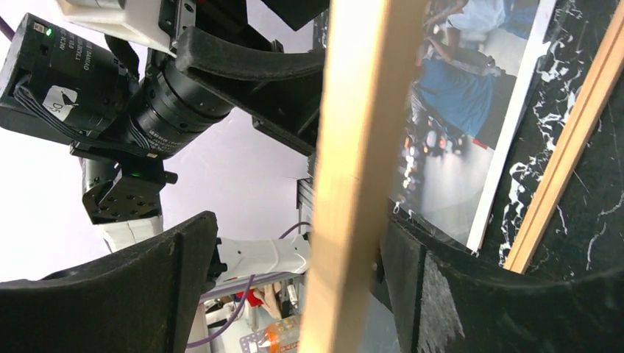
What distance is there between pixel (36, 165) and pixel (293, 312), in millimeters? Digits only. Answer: 899
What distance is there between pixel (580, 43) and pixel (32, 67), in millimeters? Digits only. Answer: 442
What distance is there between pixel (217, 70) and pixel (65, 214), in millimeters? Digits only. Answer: 789
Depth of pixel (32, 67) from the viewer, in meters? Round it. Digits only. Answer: 0.17
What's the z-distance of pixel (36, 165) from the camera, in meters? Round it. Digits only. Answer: 0.66
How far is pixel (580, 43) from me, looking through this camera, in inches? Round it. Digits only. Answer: 12
